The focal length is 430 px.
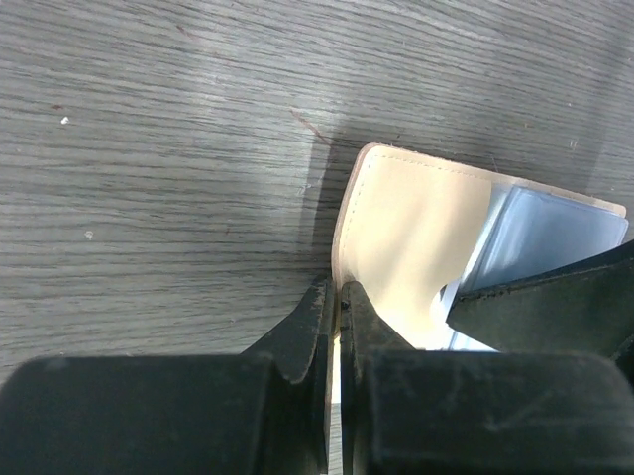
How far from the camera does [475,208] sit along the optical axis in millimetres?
159

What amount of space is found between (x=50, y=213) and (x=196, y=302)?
47 millimetres

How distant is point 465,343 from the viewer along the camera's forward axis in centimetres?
18.1

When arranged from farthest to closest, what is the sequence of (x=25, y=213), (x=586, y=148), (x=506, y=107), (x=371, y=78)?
(x=586, y=148), (x=506, y=107), (x=371, y=78), (x=25, y=213)

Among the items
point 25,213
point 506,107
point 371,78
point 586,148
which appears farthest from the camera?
point 586,148

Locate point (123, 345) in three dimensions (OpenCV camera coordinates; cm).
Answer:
(-5.9, 3.3, 13.4)

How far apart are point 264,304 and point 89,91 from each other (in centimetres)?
8.0

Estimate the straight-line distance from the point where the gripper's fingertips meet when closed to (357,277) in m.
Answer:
0.009

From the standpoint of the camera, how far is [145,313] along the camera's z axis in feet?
0.436

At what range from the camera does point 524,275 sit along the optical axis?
0.181 m

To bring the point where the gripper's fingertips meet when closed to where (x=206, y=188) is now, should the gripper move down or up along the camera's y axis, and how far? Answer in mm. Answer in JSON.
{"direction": "up", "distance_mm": 33}

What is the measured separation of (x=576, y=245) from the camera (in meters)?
0.187

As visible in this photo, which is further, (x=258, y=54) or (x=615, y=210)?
(x=615, y=210)

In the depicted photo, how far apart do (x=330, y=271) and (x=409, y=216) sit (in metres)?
0.034

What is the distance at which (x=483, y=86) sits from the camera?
0.148 m

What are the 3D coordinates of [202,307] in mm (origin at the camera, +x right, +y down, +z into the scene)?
(-36, 22, 139)

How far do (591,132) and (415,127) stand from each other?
0.293 ft

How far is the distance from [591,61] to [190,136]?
0.155m

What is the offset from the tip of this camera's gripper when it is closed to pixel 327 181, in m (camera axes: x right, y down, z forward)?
(-0.003, -0.037, -0.010)

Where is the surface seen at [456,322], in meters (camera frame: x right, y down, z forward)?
(0.057, 0.035, 0.172)

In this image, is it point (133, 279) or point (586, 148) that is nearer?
point (133, 279)

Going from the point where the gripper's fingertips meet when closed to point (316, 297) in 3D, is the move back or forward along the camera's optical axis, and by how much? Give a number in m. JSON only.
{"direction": "back", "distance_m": 0.026}

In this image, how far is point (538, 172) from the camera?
0.564 ft

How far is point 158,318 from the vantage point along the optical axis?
135mm

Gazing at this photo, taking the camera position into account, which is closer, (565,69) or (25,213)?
(25,213)

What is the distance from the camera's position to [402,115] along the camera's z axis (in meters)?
0.141

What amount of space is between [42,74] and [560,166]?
0.183 m
